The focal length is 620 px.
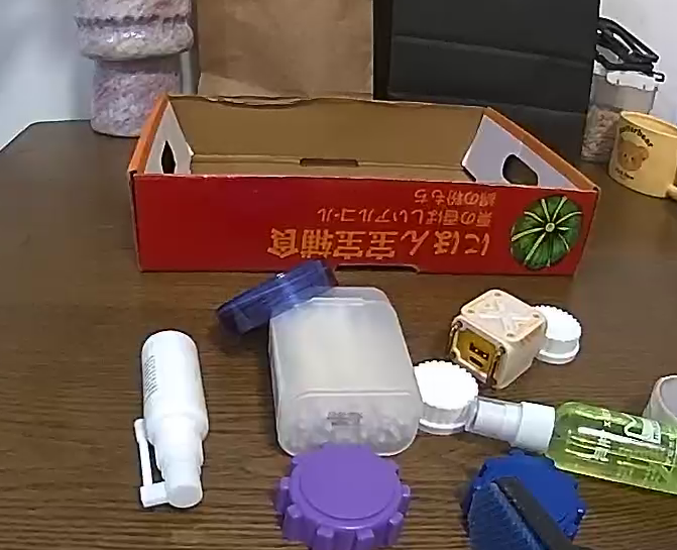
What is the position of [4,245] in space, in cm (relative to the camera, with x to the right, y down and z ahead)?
(-24.7, -2.4, 41.5)

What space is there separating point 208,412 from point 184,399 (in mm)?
33

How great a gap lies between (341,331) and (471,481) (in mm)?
93

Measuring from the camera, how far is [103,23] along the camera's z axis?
0.57 meters

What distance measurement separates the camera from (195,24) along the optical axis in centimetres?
67.5

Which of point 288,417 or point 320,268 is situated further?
point 320,268

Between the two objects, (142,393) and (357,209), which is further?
(357,209)

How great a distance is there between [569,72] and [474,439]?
0.54 metres

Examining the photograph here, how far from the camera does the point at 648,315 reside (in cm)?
42.1

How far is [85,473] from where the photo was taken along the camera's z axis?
0.799 ft

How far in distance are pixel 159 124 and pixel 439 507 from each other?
37.2 centimetres

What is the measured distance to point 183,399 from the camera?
0.26 metres

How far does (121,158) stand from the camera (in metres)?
0.59

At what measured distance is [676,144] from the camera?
0.64 m

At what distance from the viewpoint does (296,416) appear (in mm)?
253

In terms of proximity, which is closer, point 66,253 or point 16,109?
point 66,253

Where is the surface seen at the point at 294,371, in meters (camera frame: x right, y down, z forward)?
(-0.019, 0.042, 0.265)
